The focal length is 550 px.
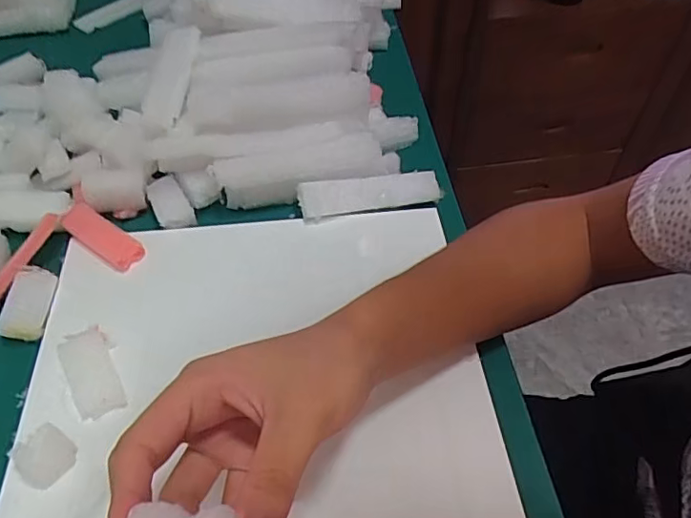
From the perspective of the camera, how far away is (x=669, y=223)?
1.062ft

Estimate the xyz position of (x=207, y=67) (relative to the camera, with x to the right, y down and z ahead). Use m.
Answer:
(-0.119, -0.165, 0.478)

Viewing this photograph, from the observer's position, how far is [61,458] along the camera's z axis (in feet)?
1.062

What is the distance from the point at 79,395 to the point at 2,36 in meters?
0.492

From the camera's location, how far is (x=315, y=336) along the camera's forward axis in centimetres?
26.9

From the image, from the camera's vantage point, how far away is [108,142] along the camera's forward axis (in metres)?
0.448

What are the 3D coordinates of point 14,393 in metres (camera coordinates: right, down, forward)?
(-0.221, 0.090, 0.364)

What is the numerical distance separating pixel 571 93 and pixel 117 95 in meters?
0.863

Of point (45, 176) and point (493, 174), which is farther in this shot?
point (493, 174)

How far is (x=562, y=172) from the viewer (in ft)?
4.056

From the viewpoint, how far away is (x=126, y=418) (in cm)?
34.9

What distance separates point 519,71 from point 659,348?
0.643m

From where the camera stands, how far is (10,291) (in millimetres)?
387

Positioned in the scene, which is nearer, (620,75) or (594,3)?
(594,3)

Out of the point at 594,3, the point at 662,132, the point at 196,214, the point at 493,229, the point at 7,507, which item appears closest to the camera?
the point at 7,507

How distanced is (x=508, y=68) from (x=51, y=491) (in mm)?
920

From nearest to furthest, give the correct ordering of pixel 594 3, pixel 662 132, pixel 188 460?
pixel 188 460, pixel 594 3, pixel 662 132

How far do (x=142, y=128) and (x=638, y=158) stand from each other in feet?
3.675

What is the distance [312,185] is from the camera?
449 mm

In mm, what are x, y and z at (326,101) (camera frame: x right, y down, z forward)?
(-16, -132, 466)

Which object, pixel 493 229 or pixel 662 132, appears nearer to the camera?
pixel 493 229

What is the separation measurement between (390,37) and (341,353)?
17.78 inches

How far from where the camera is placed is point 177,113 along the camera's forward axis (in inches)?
18.01
